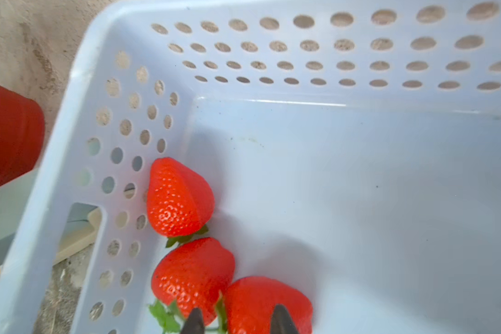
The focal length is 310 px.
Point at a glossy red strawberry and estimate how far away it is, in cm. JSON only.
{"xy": [191, 277], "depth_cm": 14.8}
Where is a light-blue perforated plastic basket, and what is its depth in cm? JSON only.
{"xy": [436, 131], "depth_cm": 15.5}
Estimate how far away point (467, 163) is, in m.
0.146
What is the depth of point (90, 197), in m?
0.150
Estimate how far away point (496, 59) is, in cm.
12.1
